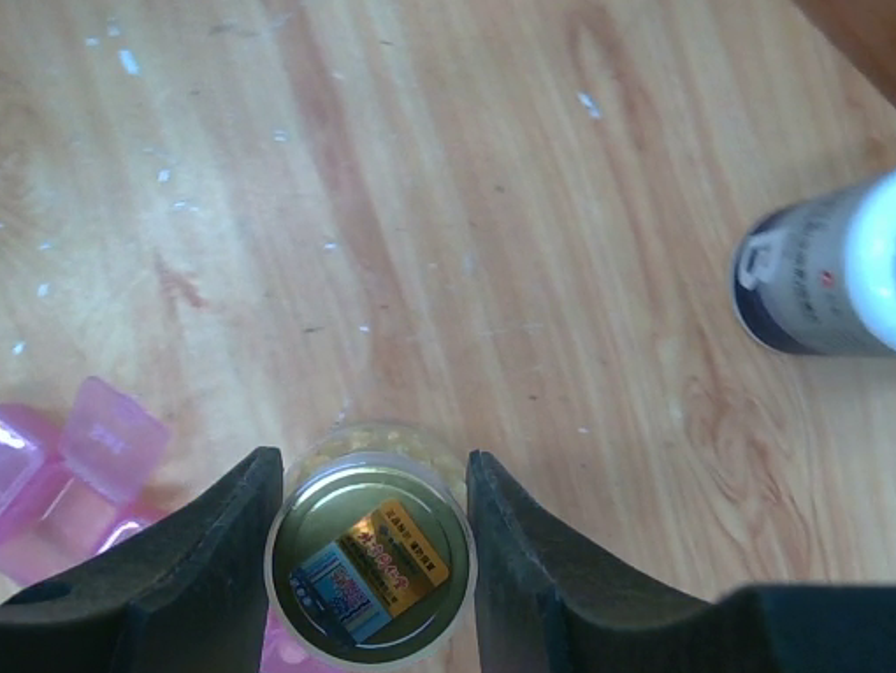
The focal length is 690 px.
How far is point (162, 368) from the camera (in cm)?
22.7
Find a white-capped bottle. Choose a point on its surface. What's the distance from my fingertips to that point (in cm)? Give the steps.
Where the fingertips would meet: at (374, 468), depth ~ 14.9 cm
White-capped bottle: at (859, 269), depth ~ 16.8 cm
Ahead = object depth - fingertip depth = 16.8 - 14.9 = 1.9 cm
Right of the fingertips ~ 11.9 cm
Down from the fingertips ~ -4.7 cm
Distance = sqrt(ahead**2 + right**2 + down**2) = sqrt(1.9**2 + 11.9**2 + (-4.7)**2) = 12.9 cm
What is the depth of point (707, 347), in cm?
23.3
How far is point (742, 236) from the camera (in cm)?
23.1
